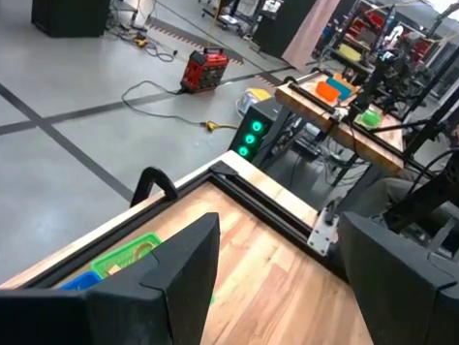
Query: To widen the gripper's gap from the green basket near 124,256, is a move to the left or to the right needed?
Result: right
Query: So in this frame, is the blue basket near 81,282 off to the right or the left of the gripper?
Result: left
Query: If the gripper moves 0.2 meters straight forward, do its fingertips undershoot the position level with the green basket near 124,256?
Result: yes
Query: Does pushing the gripper 0.1 meters ahead make its fingertips undershoot the blue basket near 81,282?
Result: yes
